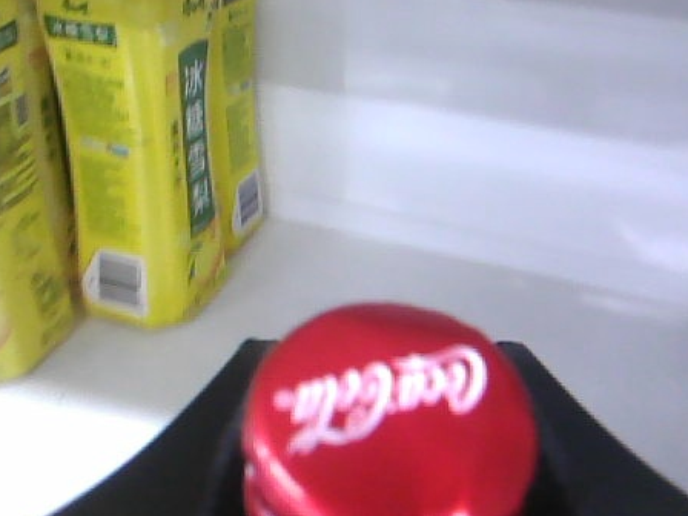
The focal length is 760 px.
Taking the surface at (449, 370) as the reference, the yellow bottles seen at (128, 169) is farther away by 26 centimeters.
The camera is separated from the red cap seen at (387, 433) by 8 centimeters.
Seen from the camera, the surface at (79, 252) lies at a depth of 37 centimeters.
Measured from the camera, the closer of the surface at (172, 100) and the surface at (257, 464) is the surface at (257, 464).
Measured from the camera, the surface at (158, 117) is 33 centimeters away.
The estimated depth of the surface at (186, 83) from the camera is 35 centimeters.
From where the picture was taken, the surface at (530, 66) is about 39 centimeters away.
